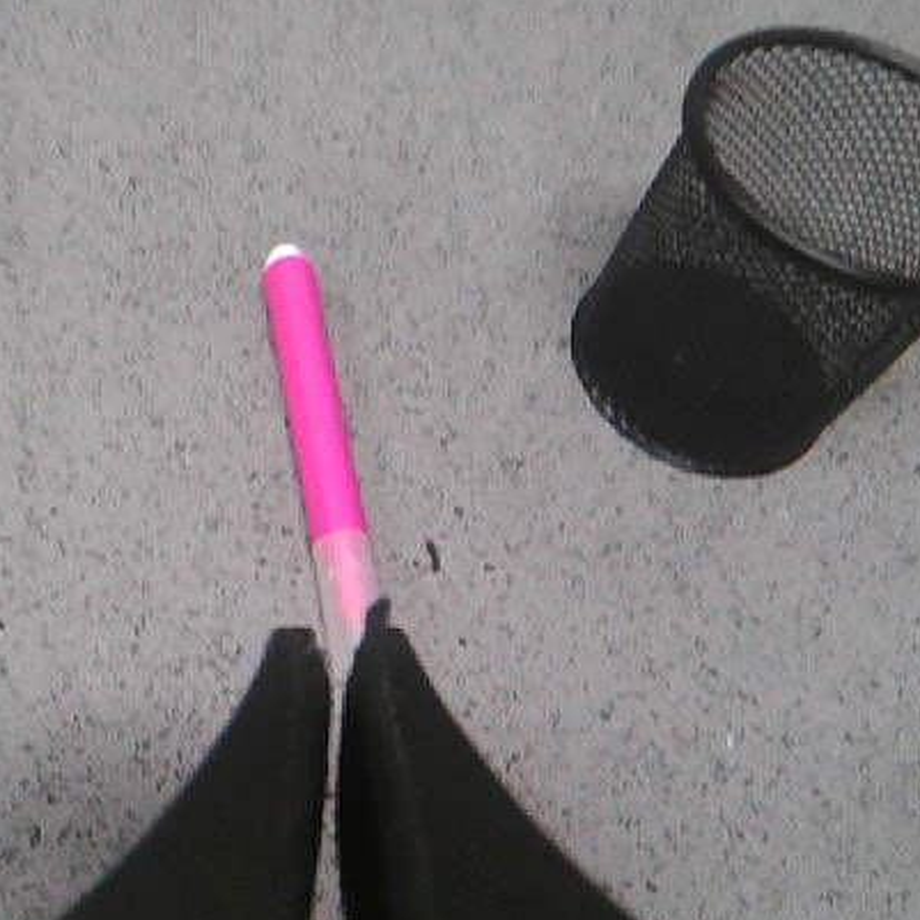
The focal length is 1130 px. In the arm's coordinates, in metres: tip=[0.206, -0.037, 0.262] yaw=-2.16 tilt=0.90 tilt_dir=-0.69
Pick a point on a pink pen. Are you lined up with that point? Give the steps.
Pink pen: pixel (292, 290)
Spot straight below the gripper: (213, 896)
Gap right in the picture ≈ 0.010 m
Gap up in the picture ≈ 0.162 m
Picture right, in the arm's axes = (cos(yaw), sin(yaw)) = (cos(-2.16), sin(-2.16)) = (-0.556, -0.831)
Picture up, in the arm's axes = (-sin(yaw), cos(yaw)) = (0.831, -0.556)
Move = gap right × picture right + gap up × picture up = 0.010 × (-0.556, -0.831) + 0.162 × (0.831, -0.556) = (0.129, -0.098) m
Target = tip + move = (0.206, -0.037) + (0.129, -0.098) = (0.335, -0.135) m
Distance to move = √(0.129² + (-0.098)²) = 0.162 m
Lined up (within 0.02 m)? 0.162 ≥ 0.02, so no
